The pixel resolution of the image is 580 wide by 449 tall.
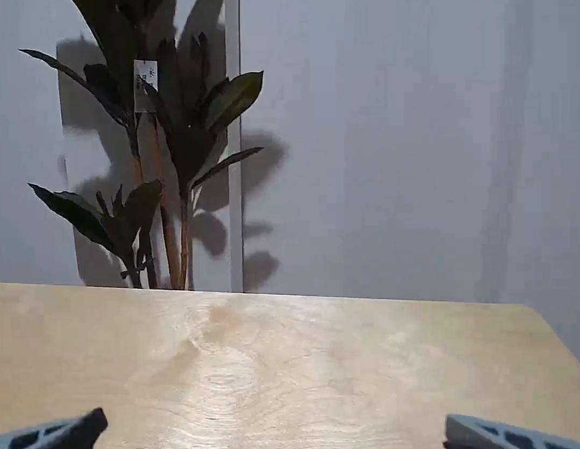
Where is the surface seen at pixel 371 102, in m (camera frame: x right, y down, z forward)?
(0.248, -0.373, 1.602)

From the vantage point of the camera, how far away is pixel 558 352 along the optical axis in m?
0.422

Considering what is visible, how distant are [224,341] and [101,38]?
992 mm

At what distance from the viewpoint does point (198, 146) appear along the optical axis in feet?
4.493

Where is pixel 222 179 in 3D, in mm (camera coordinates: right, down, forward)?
(-193, -135, 1504)

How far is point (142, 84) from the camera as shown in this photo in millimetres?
1278

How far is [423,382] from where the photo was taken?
379 mm

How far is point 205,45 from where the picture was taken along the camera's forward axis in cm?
135.8

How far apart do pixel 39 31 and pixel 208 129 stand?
724 mm

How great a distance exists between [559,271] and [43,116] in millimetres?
1685

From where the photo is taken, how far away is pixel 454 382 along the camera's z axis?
1.244ft

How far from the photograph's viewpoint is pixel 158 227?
1481 millimetres

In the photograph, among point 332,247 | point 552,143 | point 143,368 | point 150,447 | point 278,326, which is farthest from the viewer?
point 332,247

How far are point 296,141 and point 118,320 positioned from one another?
1236 millimetres

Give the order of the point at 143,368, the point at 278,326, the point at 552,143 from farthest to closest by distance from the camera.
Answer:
the point at 552,143 > the point at 278,326 > the point at 143,368

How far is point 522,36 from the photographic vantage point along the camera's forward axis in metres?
1.399

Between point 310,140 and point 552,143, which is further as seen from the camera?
point 310,140

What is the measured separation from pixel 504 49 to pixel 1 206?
172.8 cm

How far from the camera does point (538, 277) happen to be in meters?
1.474

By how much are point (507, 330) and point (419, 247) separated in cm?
124.3

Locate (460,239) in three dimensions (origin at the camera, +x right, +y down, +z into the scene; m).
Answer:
(0.549, 0.042, 1.667)

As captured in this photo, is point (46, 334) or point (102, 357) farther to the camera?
point (46, 334)

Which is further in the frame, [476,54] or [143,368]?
[476,54]
